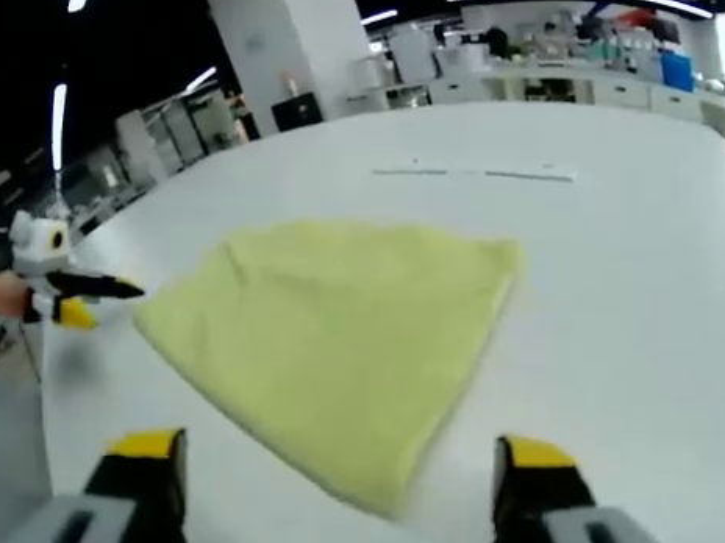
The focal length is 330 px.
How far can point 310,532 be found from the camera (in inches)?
4.54

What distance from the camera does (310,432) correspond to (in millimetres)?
161

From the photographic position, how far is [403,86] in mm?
2205

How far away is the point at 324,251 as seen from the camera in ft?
0.987

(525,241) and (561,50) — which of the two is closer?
(525,241)

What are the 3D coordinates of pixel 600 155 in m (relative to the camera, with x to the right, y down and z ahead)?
(0.342, -0.166, 0.354)

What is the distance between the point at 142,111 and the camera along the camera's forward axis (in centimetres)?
443.6

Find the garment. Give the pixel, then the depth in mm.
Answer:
(336, 342), 209 mm

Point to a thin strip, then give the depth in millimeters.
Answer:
(477, 172), 392 millimeters

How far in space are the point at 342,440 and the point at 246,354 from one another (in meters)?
0.108

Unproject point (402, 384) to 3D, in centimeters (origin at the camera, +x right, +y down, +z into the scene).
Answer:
(2.2, 6.1, 17.0)

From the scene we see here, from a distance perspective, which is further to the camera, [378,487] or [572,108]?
[572,108]

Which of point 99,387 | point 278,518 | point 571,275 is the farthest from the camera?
point 99,387

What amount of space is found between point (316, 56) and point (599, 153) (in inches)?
105.84

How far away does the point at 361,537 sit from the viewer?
10.9 cm

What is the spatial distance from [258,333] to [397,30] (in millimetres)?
2518

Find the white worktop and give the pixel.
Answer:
(649, 319)

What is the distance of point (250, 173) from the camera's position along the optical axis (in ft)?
2.516

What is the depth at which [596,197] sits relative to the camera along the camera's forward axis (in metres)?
0.273

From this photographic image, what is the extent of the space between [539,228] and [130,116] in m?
6.539
